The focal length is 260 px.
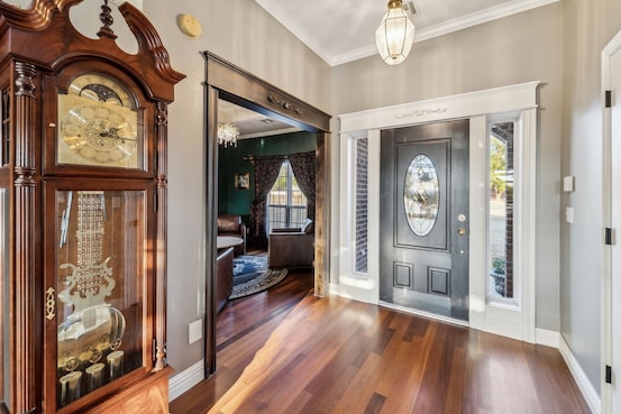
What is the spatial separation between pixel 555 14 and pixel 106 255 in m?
3.76

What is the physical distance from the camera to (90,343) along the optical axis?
122cm

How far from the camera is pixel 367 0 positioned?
2.36m

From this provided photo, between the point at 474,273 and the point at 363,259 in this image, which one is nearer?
the point at 474,273

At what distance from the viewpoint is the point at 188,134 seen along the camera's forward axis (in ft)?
6.14

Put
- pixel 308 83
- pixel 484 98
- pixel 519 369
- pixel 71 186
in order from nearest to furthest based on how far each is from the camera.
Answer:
pixel 71 186 → pixel 519 369 → pixel 484 98 → pixel 308 83

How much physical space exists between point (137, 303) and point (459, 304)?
9.15ft

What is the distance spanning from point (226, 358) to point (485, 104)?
328cm

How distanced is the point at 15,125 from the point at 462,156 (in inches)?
121

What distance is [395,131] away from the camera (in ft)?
9.89

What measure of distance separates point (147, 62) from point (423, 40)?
2.82 meters

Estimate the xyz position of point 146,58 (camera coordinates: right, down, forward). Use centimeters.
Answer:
(-76, -69, 124)

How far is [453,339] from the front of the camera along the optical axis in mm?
2420

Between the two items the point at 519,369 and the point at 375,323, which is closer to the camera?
the point at 519,369

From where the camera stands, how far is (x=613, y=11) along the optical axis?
133 centimetres

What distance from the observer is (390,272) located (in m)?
3.13

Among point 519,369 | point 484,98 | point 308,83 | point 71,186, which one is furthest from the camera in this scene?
point 308,83

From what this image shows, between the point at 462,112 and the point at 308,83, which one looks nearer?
the point at 462,112

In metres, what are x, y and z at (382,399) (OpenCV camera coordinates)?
(0.48, 1.25, 1.75)

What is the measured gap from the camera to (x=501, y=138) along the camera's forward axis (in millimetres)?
2509

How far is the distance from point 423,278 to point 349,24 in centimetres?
290

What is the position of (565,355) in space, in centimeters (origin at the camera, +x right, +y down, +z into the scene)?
(206, 119, 206)

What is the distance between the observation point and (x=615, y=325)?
1.37 m
